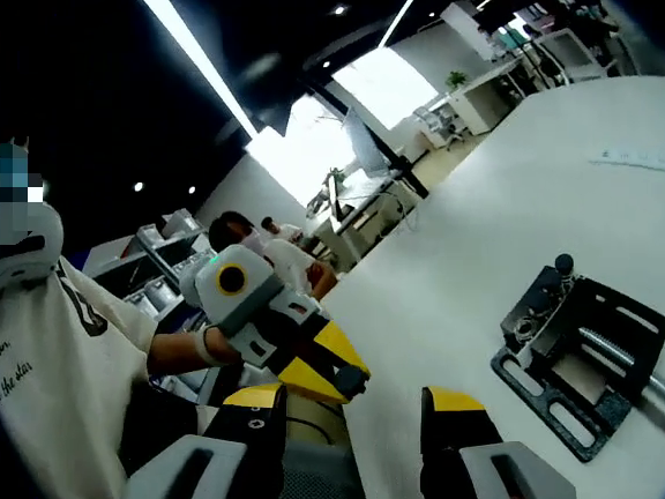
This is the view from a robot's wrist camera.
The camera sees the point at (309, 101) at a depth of 3.441 m.
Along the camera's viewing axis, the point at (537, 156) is 0.349 m out.
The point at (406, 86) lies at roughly 3.570 m from the camera.
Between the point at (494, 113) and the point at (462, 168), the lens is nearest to the point at (462, 168).
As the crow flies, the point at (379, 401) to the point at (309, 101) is 4.136 m.
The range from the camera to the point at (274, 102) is 0.709 m.
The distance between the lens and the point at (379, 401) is 0.256 m.
